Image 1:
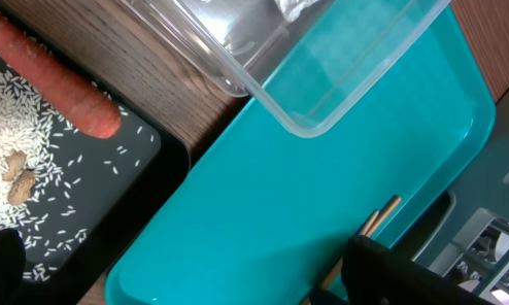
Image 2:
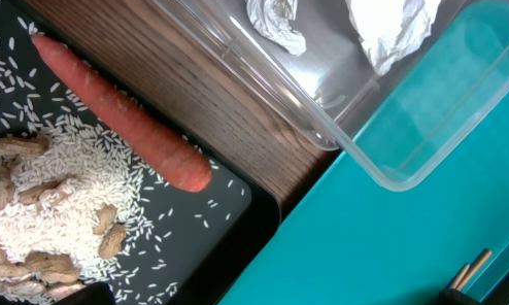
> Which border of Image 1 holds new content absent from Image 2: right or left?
Right
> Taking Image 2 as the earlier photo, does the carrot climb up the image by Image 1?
Yes
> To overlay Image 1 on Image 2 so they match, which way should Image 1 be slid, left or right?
Right
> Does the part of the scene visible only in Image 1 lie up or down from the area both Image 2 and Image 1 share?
Down
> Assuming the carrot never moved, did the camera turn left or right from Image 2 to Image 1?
Right
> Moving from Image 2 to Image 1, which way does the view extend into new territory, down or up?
Down
